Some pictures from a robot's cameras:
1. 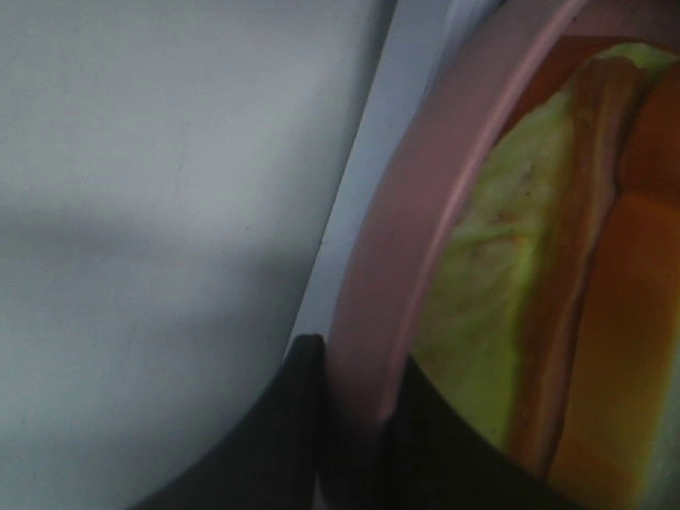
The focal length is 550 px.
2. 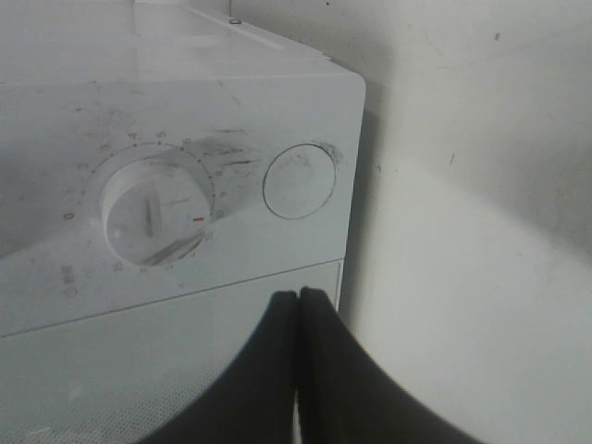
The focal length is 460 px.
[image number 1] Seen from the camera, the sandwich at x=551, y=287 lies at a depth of 121 millimeters.
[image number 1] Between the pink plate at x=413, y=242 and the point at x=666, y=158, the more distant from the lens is the point at x=666, y=158.
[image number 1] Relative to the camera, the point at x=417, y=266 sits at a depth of 83 millimeters.
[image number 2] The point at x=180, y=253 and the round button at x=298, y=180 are 60 millimeters apart.
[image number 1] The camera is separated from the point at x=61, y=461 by 176 millimeters.
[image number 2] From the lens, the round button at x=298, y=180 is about 202 millimeters away.
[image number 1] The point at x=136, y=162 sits 165 millimeters from the camera.
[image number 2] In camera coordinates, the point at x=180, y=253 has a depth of 174 millimeters.
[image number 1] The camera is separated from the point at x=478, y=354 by 125 millimeters.
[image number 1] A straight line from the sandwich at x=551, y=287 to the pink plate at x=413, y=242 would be 52 millimeters long.
